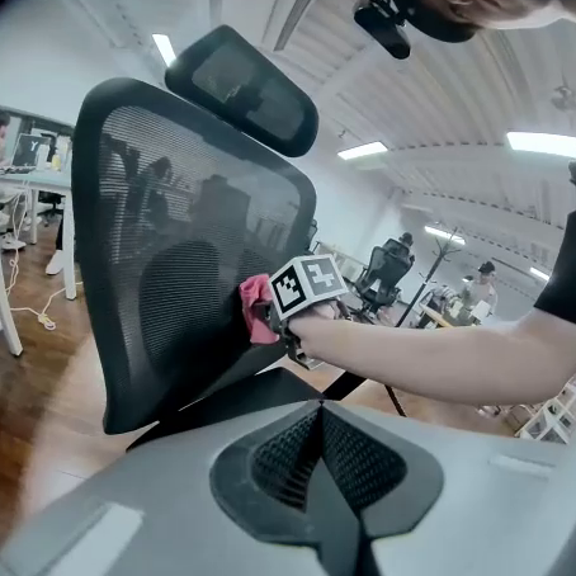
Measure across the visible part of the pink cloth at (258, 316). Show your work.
True span ≈ 13.0 cm
Endpoints: (252, 277), (263, 343)
Span in the image = √((263 - 252)² + (343 - 277)²) = 67 px
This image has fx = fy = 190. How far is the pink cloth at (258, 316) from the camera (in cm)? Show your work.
Depth = focal length × true span / span in the image = 190 × 13.0 / 67 = 36.9 cm
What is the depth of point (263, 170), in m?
0.31
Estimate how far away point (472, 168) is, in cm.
159.2
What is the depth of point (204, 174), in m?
0.23
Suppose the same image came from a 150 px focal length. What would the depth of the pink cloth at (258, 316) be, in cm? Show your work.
Depth = focal length × true span / span in the image = 150 × 13.0 / 67 = 29.1 cm
